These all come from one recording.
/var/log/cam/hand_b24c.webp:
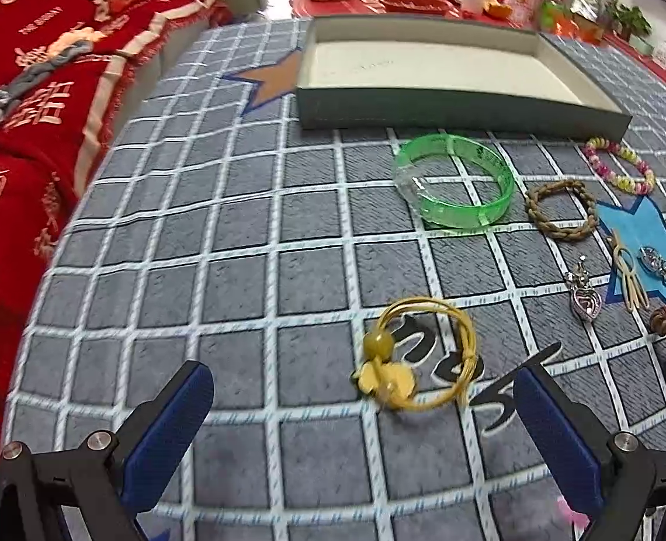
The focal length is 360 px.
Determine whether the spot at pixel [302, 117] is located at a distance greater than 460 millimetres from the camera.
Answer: Nope
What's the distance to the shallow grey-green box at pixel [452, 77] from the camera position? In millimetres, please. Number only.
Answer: 296
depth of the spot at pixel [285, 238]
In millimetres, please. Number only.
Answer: 193
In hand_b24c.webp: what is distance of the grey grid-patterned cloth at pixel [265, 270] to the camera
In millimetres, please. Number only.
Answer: 182
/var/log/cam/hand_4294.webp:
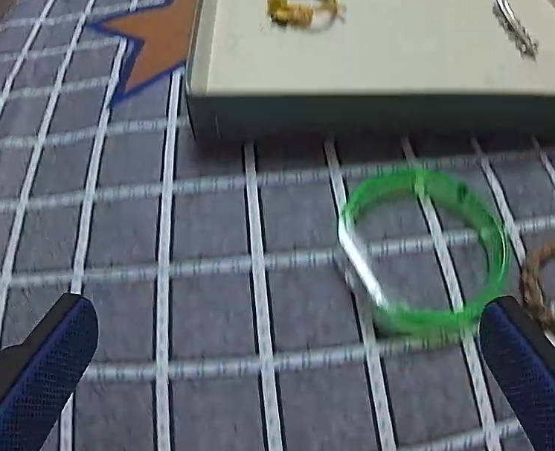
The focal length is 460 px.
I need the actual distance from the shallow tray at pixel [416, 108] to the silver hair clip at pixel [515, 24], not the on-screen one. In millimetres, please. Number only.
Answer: 153
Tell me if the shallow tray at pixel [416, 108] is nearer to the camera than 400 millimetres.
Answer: Yep
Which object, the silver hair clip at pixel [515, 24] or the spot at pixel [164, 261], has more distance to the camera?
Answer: silver hair clip at pixel [515, 24]
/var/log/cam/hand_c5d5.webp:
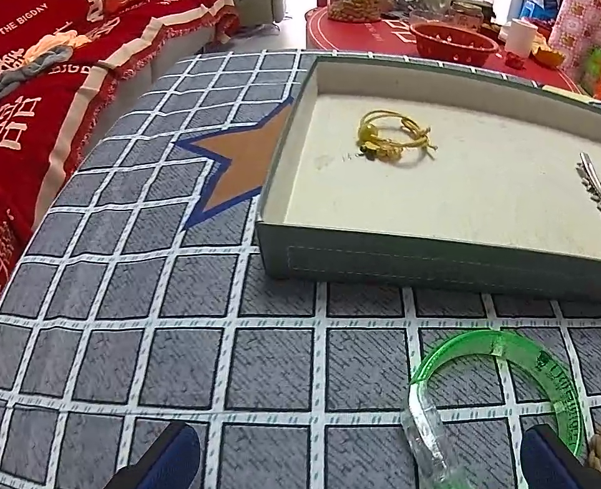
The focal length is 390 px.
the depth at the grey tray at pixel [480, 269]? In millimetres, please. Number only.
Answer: 155
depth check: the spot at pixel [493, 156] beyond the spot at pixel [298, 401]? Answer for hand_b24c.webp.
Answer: Yep
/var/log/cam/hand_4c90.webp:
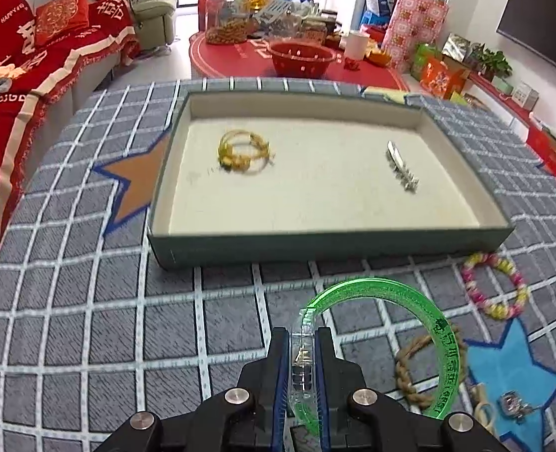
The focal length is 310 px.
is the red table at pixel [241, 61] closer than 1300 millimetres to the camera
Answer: Yep
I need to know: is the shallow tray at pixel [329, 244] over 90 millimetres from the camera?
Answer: Yep
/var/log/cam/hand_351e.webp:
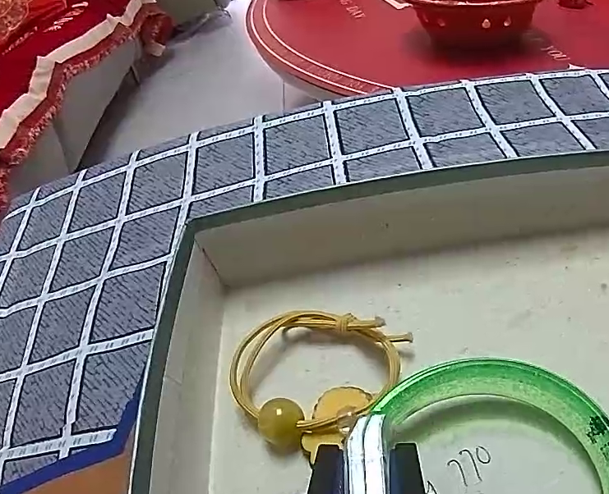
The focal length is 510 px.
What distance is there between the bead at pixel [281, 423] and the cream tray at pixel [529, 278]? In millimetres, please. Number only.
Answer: 95
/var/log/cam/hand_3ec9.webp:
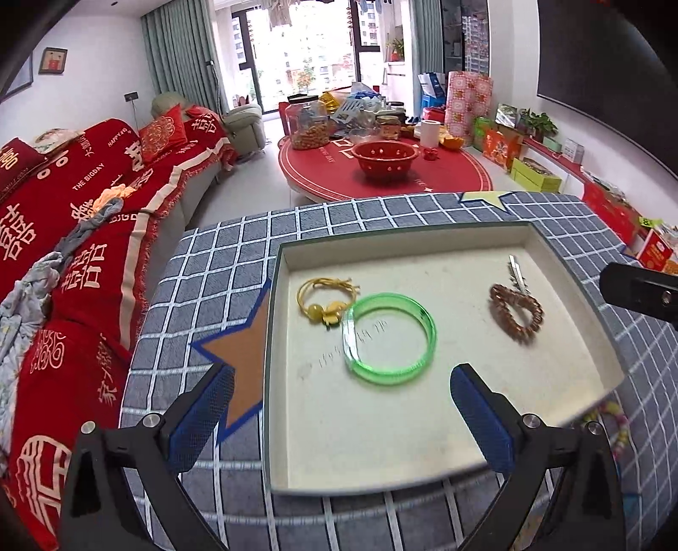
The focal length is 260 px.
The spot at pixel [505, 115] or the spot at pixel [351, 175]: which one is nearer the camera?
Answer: spot at pixel [351, 175]
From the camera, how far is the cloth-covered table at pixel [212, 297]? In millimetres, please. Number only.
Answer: 258
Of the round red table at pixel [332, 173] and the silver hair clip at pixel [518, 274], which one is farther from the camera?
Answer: round red table
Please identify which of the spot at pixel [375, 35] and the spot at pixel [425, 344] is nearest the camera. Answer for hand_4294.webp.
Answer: spot at pixel [425, 344]
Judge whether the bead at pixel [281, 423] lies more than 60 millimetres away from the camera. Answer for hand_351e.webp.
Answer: Yep
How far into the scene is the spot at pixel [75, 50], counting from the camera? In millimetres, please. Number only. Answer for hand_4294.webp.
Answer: 274
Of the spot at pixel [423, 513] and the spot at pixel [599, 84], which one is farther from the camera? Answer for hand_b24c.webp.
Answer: spot at pixel [599, 84]
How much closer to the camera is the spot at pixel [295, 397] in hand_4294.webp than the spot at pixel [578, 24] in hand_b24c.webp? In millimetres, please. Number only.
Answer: 1371
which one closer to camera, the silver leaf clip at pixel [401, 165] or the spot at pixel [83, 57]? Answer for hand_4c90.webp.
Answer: silver leaf clip at pixel [401, 165]
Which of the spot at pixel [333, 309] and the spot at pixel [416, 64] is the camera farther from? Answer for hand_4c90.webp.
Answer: spot at pixel [416, 64]
